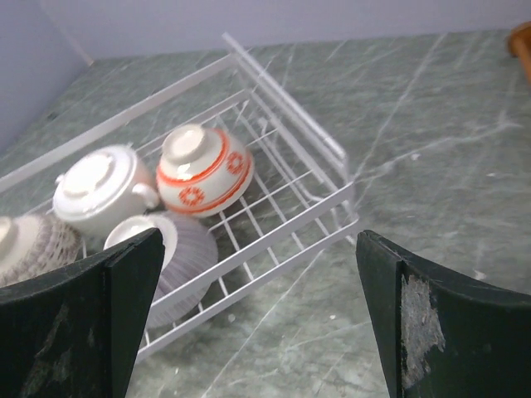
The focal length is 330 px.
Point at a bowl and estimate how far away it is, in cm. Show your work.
Position in the image: (205, 169)
Endpoints: (159, 162), (250, 182)
Size in pixels = √((250 − 159)² + (182 − 162)²) = 93 px
Physical size ≈ 9.9 cm
Distance = focal length × physical size / size in pixels = 330 × 9.9 / 93 = 35.1 cm
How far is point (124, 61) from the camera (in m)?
0.755
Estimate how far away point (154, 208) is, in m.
0.401
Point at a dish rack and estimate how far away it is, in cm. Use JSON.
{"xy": [294, 225], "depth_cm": 24.1}
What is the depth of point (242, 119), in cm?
50.0
